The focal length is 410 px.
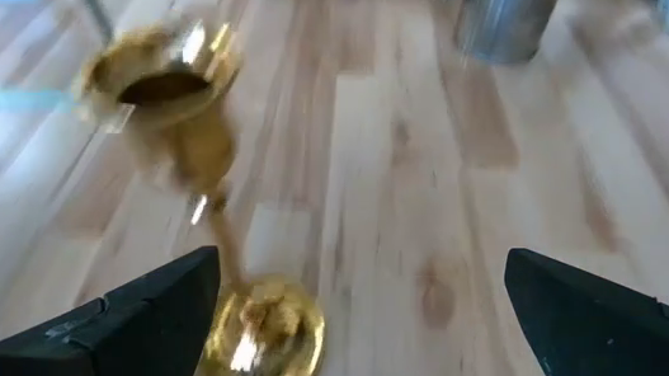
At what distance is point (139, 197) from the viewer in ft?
0.874

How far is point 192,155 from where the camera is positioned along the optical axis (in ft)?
0.306

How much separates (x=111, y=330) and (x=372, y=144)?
0.251m

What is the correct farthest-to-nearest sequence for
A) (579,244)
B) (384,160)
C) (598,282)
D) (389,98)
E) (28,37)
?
1. (28,37)
2. (389,98)
3. (384,160)
4. (579,244)
5. (598,282)

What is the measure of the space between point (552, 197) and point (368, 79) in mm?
170

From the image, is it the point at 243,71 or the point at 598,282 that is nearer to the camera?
the point at 598,282

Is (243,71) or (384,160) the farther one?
(243,71)

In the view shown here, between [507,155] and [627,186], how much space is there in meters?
0.078

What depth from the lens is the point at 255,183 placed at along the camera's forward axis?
0.902 feet

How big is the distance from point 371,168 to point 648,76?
26.2 centimetres

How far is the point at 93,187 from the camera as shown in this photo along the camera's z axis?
0.272 m

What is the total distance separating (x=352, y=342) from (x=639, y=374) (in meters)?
0.152

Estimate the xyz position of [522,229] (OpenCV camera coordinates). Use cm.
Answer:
(11.4, 2.5, 25.0)

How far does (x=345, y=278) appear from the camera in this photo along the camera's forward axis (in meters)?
0.228

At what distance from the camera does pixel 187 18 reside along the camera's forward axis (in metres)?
0.419

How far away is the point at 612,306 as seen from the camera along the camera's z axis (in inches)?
2.83

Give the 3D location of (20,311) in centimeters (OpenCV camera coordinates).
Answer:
(-16.9, 6.7, 21.4)

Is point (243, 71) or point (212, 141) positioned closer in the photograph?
point (212, 141)

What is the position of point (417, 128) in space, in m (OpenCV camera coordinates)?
(0.061, -0.044, 0.310)

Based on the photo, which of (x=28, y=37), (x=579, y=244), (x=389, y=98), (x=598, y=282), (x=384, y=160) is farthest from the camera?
(x=28, y=37)

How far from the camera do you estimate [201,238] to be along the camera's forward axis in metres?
0.246

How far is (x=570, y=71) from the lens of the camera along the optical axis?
357 mm

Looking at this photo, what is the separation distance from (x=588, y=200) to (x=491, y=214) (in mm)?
66
